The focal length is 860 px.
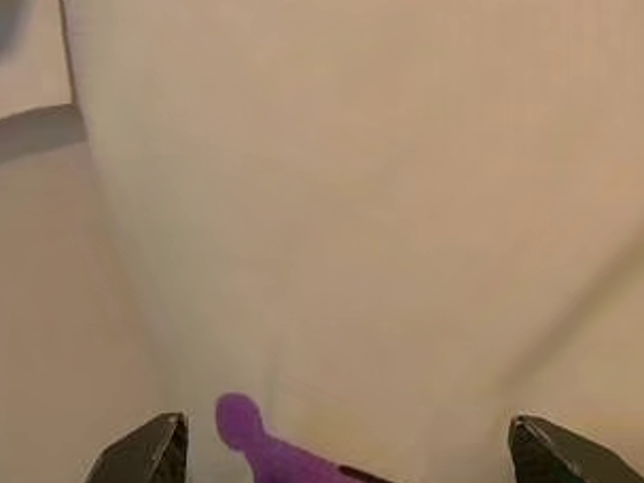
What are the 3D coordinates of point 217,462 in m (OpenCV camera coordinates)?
(-0.020, 0.042, 0.160)

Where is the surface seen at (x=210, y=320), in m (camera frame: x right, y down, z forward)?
(-0.021, 0.015, 0.161)

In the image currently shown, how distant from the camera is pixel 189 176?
0.568 ft

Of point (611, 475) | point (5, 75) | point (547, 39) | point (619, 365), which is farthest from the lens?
point (5, 75)

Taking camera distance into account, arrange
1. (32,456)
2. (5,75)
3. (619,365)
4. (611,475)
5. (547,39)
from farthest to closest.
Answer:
(5,75) > (32,456) > (547,39) > (619,365) > (611,475)

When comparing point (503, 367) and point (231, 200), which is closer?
point (503, 367)

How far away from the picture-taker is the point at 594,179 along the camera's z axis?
0.478 feet

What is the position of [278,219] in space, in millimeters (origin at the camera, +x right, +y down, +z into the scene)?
(-8, -4, 162)

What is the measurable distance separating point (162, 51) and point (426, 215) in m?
0.07

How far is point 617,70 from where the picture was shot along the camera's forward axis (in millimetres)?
154

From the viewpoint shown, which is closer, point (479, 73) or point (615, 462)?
point (615, 462)

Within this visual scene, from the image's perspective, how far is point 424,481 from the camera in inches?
5.47

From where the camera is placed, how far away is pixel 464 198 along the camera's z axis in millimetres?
151

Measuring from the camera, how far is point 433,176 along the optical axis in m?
0.15

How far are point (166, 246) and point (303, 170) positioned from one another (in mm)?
32

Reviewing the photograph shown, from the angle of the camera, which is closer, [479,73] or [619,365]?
[619,365]

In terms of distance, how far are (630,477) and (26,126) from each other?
0.619 ft

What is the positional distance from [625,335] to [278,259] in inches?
2.41

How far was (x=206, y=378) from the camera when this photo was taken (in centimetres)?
16.1

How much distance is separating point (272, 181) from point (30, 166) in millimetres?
91

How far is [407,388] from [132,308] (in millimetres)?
78

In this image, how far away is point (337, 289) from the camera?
15.3 cm

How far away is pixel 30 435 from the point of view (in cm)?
19.1
